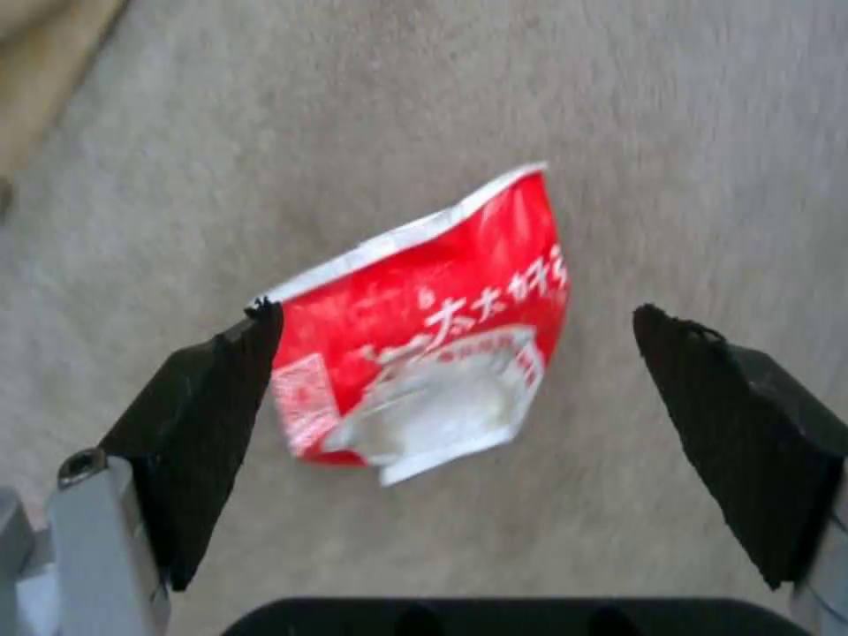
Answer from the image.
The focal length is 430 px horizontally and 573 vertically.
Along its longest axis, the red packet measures 152 mm.
